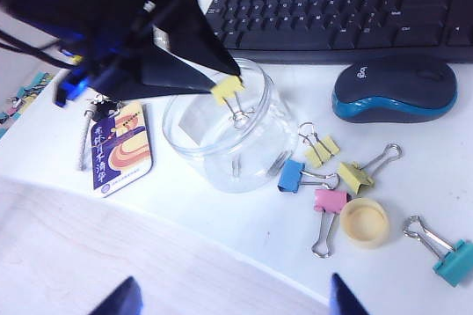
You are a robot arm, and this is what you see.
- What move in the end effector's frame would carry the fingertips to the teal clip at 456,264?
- right by 11.2 cm / down by 11.0 cm / forward by 9.7 cm
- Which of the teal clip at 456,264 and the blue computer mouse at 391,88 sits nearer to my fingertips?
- the teal clip
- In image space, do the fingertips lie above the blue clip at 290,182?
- no
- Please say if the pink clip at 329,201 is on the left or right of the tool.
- right
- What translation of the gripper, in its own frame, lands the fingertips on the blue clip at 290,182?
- right by 1.8 cm / down by 12.7 cm / forward by 18.9 cm
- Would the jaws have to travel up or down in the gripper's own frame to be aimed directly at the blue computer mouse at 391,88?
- down
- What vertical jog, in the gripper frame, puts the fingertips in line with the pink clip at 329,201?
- down by 12.2 cm
